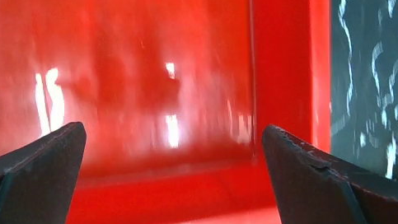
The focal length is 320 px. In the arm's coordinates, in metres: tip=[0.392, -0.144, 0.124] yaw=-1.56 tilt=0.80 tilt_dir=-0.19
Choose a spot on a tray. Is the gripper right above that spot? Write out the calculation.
Tray: at (279, 16)
Going straight down, the gripper lands at: (148, 104)
Offset right in the picture: about 0.088 m
Offset up in the picture: about 0.067 m
Picture right, in the arm's axes = (cos(yaw), sin(yaw)) = (cos(-1.56), sin(-1.56)) = (0.011, -1.000)
Picture up, in the arm's axes = (-sin(yaw), cos(yaw)) = (1.000, 0.011)
Move = offset right * picture right + offset up * picture up = 0.088 * (0.011, -1.000) + 0.067 * (1.000, 0.011) = (0.068, -0.087) m
Target = tip + move = (0.392, -0.144) + (0.068, -0.087) = (0.460, -0.231) m
Distance to move = sqrt(0.068^2 + (-0.087)^2) = 0.110 m
Lined up (within 0.02 m)? 0.110 >= 0.02, so no
